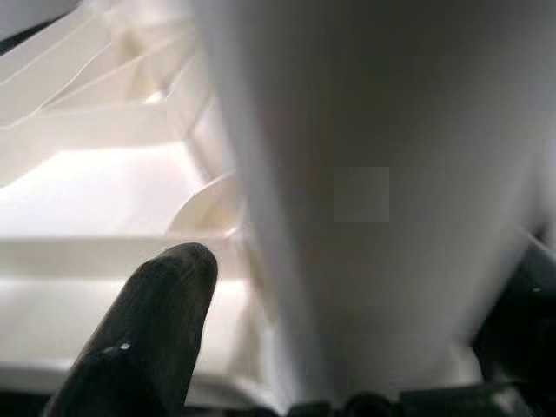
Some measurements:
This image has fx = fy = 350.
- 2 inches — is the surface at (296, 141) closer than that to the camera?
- no
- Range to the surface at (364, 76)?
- 3.0 inches
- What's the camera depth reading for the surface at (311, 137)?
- 3.4 inches
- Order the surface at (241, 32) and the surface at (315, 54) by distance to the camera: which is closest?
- the surface at (315, 54)
